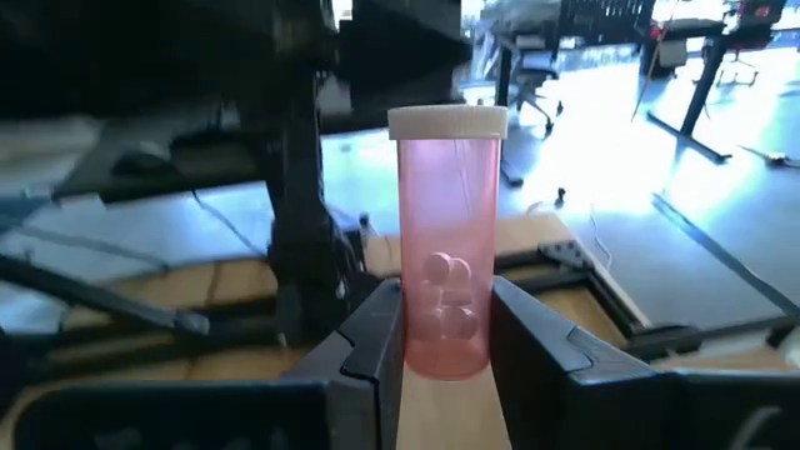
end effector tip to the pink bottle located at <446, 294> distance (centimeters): 1.8
